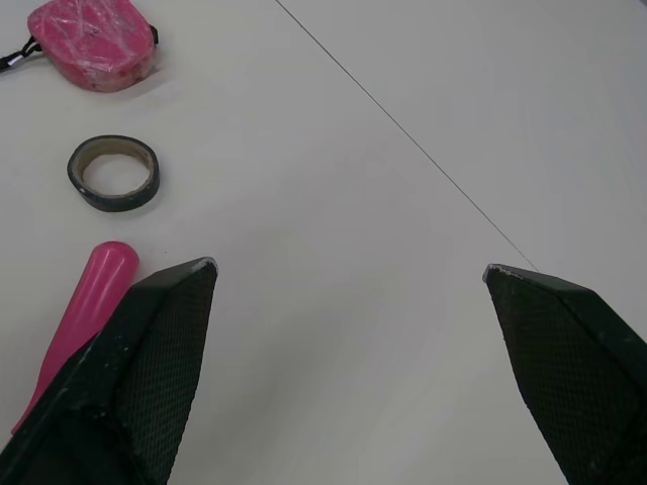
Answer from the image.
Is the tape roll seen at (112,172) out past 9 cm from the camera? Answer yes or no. yes
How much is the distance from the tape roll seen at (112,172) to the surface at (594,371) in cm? ~23 cm
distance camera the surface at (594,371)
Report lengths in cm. ~6 cm
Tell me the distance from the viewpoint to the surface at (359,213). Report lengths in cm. ~25 cm
